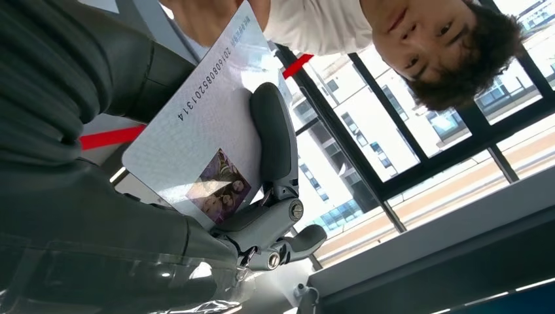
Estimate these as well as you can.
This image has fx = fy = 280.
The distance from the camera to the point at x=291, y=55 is 302.0 centimetres.
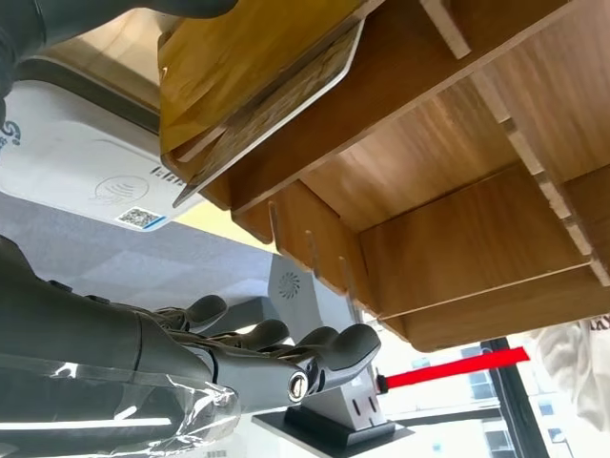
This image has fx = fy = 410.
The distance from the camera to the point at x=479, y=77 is 12.0 centimetres.
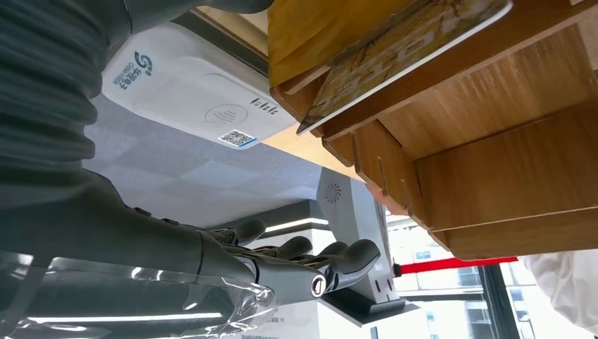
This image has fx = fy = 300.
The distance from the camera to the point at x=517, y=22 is 9.9 centimetres.
